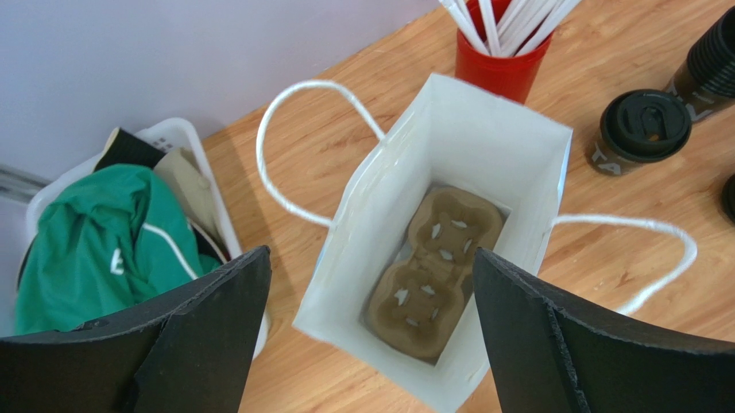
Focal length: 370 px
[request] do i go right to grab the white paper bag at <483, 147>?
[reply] yes
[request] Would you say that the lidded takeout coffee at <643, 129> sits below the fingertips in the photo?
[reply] no
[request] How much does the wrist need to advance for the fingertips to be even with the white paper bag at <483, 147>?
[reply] 7.3 in
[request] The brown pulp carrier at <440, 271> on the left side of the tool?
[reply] no
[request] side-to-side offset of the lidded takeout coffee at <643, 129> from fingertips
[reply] 11.7 in to the right
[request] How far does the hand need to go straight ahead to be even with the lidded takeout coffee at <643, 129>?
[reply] 9.8 in
